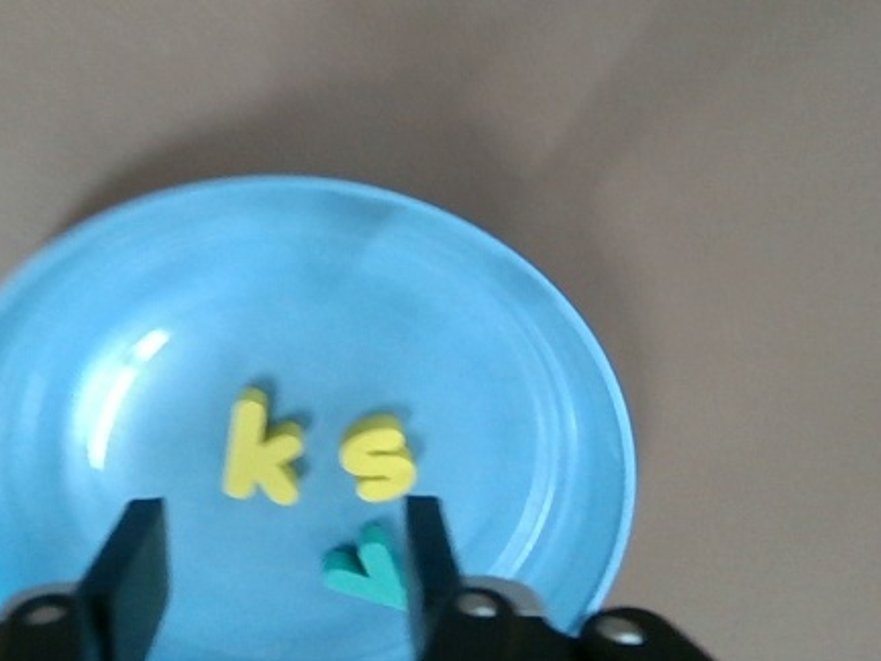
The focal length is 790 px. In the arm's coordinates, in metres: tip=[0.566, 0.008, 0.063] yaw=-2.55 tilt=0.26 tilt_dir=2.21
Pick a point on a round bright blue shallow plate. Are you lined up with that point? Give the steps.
Round bright blue shallow plate: at (288, 415)
Where the gripper would land: (295, 374)
Gap right in the image: about -0.002 m
Gap up in the image: about -0.013 m
Image right, in the arm's axes = (cos(yaw), sin(yaw)) = (cos(-2.55), sin(-2.55)) = (-0.830, -0.558)
Image up, in the arm's axes = (-sin(yaw), cos(yaw)) = (0.558, -0.830)
Move = gap right * image right + gap up * image up = -0.002 * (-0.830, -0.558) + (-0.013) * (0.558, -0.830) = (-0.006, 0.012) m
Target = tip + move = (0.566, 0.008) + (-0.006, 0.012) = (0.560, 0.020) m
Distance to move = sqrt((-0.006)^2 + 0.012^2) = 0.013 m
Lined up (within 0.02 m)? 0.013 < 0.02, so yes
